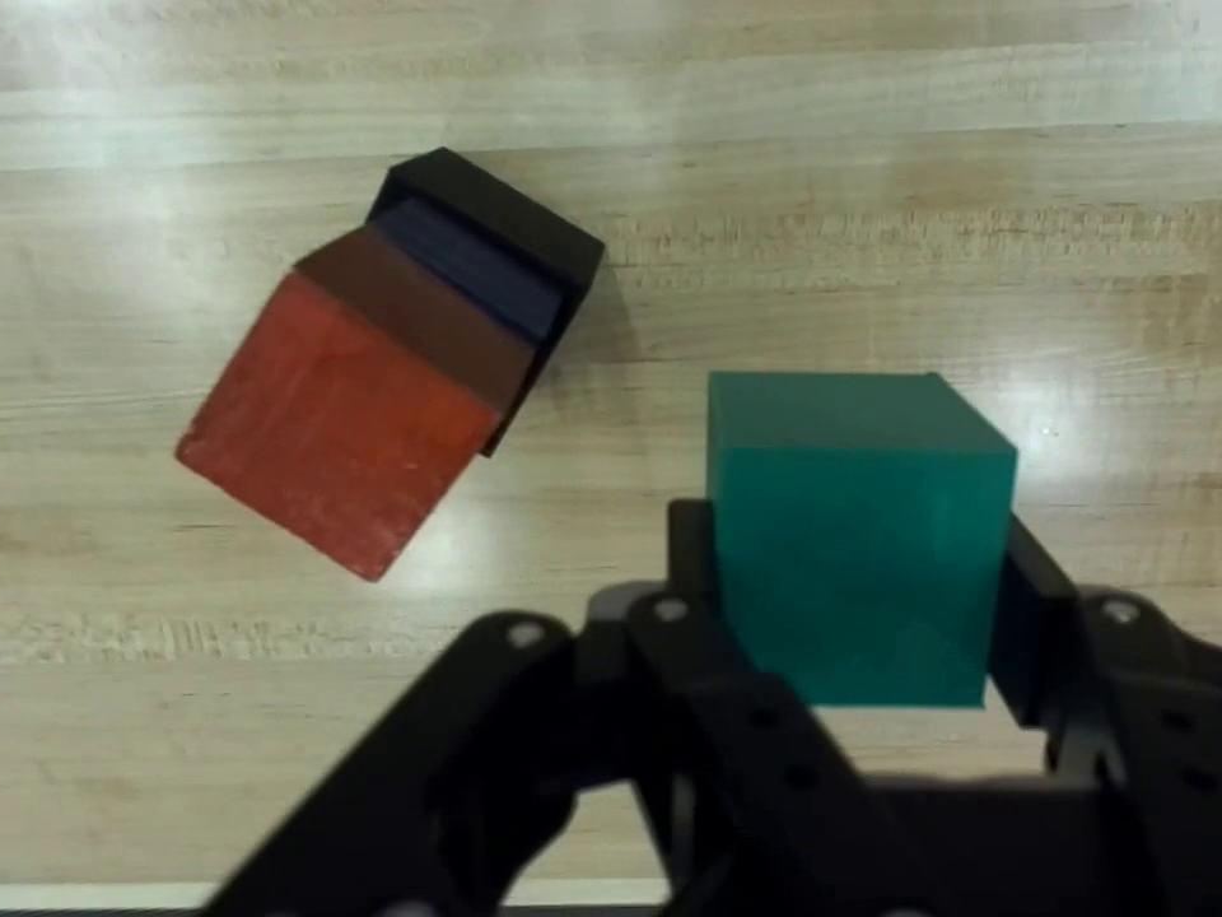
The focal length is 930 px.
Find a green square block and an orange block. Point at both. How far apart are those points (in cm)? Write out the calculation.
Green square block: pixel (862, 573), depth ~ 15.2 cm
Orange block: pixel (343, 427), depth ~ 18.5 cm
Difference across the image ~ 9.9 cm
Depth difference = 18.5 - 15.2 = 3.3 cm
Straight-line distance = sqrt(difference across the image**2 + depth difference**2) = sqrt(9.9**2 + 3.3**2) = 10.4 cm
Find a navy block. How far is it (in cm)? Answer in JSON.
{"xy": [475, 270], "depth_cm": 24.3}
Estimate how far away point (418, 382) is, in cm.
18.2
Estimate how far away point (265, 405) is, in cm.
18.4
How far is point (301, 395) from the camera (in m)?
0.183
